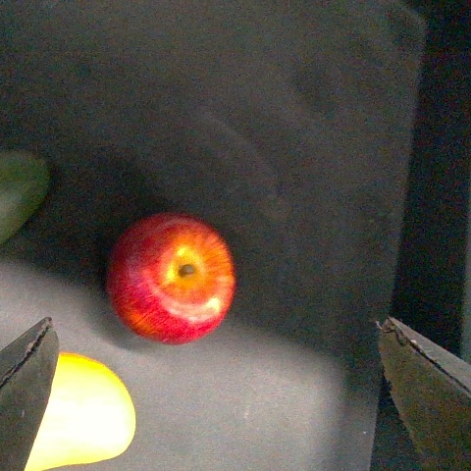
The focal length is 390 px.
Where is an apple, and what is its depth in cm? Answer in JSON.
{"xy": [171, 280], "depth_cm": 21.9}
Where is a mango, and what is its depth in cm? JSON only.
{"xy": [81, 413], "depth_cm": 20.0}
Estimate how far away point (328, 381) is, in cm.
33.0
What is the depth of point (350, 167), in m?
0.41
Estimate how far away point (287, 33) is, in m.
0.42
